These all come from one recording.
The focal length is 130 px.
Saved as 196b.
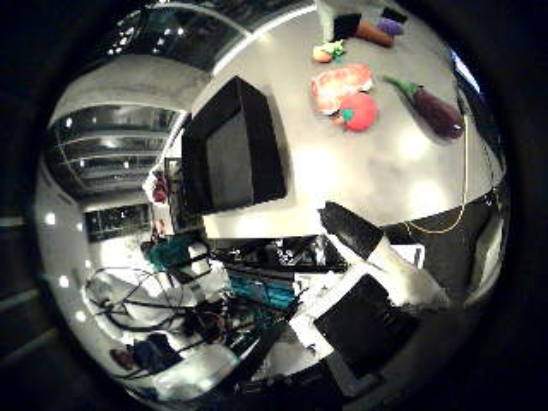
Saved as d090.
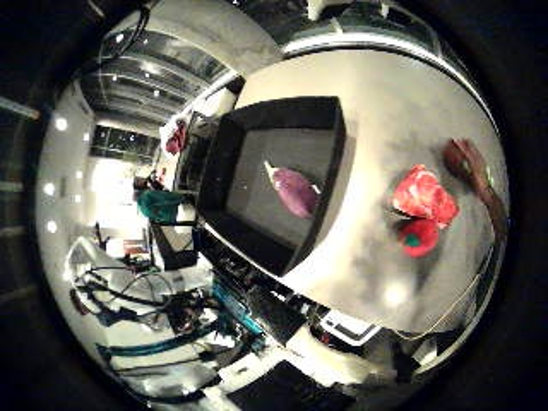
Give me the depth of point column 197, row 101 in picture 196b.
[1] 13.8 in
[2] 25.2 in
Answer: 2
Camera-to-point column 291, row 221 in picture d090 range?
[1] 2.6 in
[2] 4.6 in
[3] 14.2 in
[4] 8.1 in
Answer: 3
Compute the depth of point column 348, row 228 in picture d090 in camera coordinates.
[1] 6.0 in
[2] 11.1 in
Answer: 2
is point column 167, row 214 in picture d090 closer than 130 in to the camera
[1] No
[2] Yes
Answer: 2
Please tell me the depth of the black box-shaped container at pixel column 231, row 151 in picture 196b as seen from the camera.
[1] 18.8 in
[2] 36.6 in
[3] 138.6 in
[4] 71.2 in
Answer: 1
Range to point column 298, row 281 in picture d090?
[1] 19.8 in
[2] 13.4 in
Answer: 2
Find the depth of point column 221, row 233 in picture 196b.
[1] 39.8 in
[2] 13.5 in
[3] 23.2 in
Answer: 3
